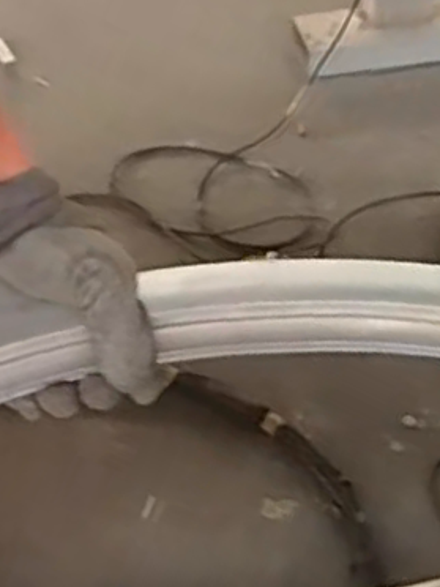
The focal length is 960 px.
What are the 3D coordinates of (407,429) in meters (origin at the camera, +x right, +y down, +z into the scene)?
(0.251, 0.181, 1.323)

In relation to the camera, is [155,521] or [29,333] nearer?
[29,333]

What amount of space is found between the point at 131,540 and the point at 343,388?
36.4cm

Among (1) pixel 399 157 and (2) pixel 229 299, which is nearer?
(2) pixel 229 299

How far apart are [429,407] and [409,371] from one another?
0.187ft

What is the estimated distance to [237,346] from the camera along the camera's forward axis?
1.700 ft

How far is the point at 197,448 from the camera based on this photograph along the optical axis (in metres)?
1.31

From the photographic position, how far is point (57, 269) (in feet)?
1.60

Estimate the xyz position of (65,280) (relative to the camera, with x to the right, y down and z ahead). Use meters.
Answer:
(-0.079, -0.007, 0.487)

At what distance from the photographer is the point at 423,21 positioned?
1803 millimetres

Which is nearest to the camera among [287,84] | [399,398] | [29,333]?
[29,333]

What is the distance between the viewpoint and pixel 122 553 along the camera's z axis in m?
1.19

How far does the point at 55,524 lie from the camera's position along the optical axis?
3.984 ft

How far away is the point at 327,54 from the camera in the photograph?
1823 mm

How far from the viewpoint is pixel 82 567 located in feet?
3.84

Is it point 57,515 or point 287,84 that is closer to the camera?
point 57,515

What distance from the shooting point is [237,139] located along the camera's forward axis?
5.568 feet

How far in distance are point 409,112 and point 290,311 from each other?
143.2 centimetres

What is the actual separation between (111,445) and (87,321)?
0.84m

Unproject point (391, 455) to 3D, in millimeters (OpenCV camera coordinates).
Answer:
(226, 212, 1304)

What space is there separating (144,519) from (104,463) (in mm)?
103

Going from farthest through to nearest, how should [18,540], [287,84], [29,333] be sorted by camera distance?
[287,84] > [18,540] > [29,333]

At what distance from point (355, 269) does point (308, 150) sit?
1.23 m
